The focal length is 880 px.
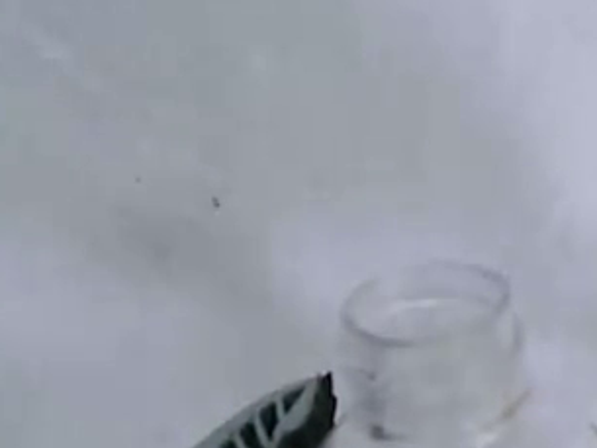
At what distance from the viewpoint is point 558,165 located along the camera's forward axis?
139 millimetres

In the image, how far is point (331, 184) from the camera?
14.4 centimetres

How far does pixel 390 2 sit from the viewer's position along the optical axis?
5.48 inches

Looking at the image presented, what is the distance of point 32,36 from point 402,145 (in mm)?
60

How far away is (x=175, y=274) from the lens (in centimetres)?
14.9

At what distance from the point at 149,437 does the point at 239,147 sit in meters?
0.052

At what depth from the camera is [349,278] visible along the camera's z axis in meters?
0.146

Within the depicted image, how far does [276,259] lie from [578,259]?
50mm

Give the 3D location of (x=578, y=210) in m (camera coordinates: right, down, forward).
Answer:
(0.045, -0.002, 0.140)

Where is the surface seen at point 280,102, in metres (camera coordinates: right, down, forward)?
(-0.003, -0.019, 0.143)

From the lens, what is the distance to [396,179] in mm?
143

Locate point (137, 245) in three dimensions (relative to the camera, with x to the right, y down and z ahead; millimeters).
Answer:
(-26, 4, 149)

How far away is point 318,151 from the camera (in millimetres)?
144

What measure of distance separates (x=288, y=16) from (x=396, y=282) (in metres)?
0.045

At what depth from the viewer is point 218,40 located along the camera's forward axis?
0.143m

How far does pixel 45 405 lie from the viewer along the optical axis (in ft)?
0.509

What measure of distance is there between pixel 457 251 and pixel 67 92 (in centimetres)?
6.7
